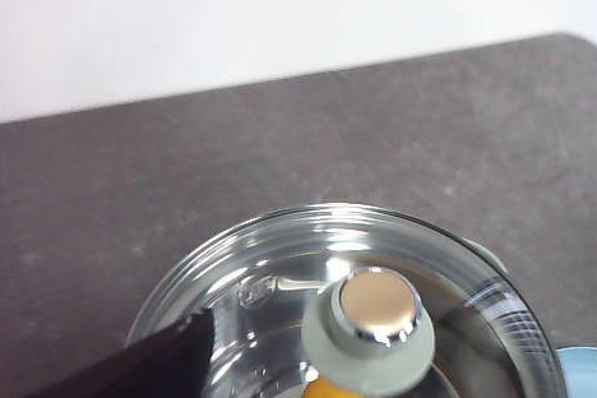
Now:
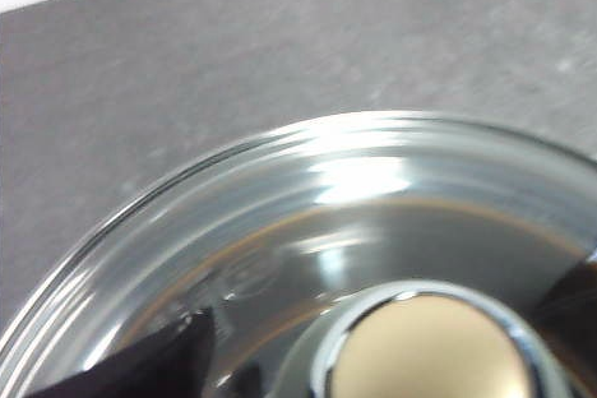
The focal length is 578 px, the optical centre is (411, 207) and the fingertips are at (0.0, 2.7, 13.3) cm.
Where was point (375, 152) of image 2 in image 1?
[347, 226]
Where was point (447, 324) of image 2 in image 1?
[387, 282]
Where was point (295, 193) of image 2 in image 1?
[305, 242]
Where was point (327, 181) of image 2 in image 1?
[321, 238]
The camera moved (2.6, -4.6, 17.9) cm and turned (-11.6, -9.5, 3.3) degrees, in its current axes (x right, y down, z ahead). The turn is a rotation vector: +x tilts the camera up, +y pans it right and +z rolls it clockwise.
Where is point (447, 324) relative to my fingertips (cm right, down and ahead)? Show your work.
In image 1: (387, 282)
Lens distortion: small
With the camera's turn undone = (387, 282) rotated by (11.6, 9.5, -3.3) degrees = (484, 163)
Shift in y = 163 - 324 = -161 px
Pixels from centre = 163 - 207 = -44 px
Depth = (focal length × move down - pixels from centre × move ahead) / shift = (578 × (-4.6) - (-44) × 17.9) / (-161) = (-2658.8 - (-787.6)) / (-161) = -1871.2 / (-161) = 11.6 cm
Right of the camera = (x - centre x) × depth / focal length = (447 - 411) × 11.6 / 578 = 0.7 cm
Down from the camera = (y - centre y) × depth / focal length = (324 - 207) × 11.6 / 578 = 2.3 cm
From the fingertips = (right, down, depth) - fingertips = (0.7, 2.3, 11.6) - (0.0, 2.7, 13.3) = (0.7, -0.4, -1.7) cm
Would closing now pinch that exact spot? yes
